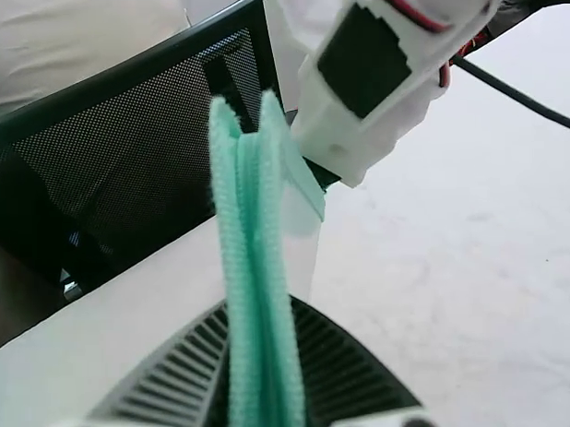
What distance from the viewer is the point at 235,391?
9.0 cm

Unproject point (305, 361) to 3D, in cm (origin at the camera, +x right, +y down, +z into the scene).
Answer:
(0.5, 3.4, 9.5)

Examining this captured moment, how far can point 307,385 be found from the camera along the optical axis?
0.09 m

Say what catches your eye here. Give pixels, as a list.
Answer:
- pouch (250, 308)

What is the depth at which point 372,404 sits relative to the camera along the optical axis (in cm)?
8.3

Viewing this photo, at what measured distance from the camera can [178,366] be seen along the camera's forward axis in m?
0.09

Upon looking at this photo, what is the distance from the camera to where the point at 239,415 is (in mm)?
89

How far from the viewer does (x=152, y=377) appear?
9.0 cm

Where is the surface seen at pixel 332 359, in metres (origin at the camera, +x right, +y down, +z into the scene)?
(0.011, 0.033, 0.095)

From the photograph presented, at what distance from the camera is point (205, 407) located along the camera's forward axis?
0.08 m

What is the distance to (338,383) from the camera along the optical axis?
0.09 meters
